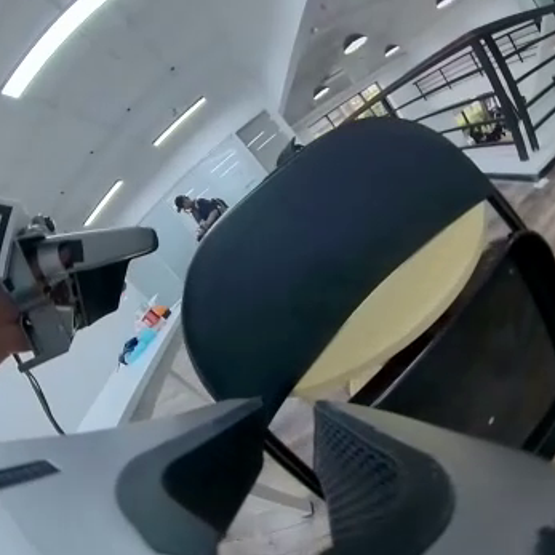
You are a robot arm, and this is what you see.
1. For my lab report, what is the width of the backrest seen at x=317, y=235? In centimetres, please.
about 17.5 cm
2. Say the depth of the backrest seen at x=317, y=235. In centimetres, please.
about 26.5 cm
